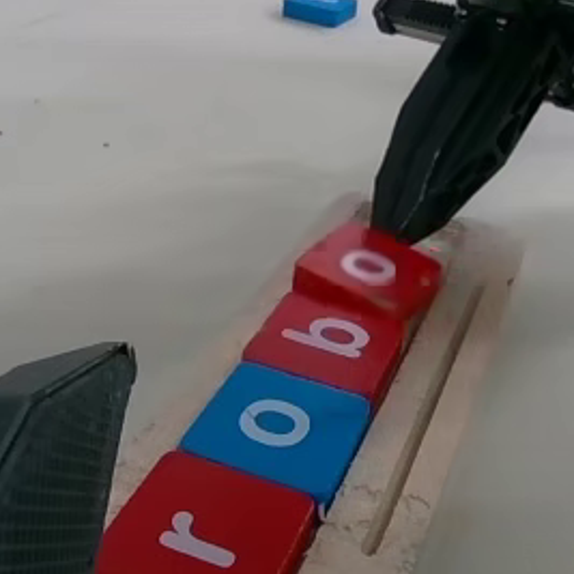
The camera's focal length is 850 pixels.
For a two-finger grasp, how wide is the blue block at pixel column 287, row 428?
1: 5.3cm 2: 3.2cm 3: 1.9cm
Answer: 2
